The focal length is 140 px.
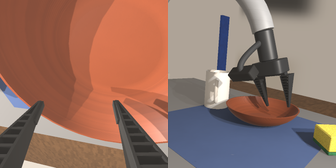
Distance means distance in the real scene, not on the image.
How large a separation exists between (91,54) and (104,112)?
71 millimetres

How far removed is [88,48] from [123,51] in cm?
3.1

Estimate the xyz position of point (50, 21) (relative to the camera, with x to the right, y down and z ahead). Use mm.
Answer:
(-27, -50, 111)

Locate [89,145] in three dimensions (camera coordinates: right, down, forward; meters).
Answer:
(0.093, 1.103, 2.460)

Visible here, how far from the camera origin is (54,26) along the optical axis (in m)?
0.115

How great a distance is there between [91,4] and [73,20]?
0.019 m

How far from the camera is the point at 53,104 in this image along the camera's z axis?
0.514 feet

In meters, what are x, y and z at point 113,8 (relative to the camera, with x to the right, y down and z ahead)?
(0.021, -0.053, 0.096)

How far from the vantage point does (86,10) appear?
0.334ft

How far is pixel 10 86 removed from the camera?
0.425 feet

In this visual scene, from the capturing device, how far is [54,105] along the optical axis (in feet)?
0.516

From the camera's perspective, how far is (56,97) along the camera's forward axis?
157mm

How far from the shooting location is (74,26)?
112mm

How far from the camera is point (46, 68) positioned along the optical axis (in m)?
0.140

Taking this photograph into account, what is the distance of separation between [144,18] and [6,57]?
4.39 inches

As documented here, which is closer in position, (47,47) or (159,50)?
(159,50)

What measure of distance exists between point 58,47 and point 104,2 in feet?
0.184

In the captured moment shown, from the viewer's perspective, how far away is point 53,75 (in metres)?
0.146

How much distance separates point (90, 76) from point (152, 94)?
0.216 feet
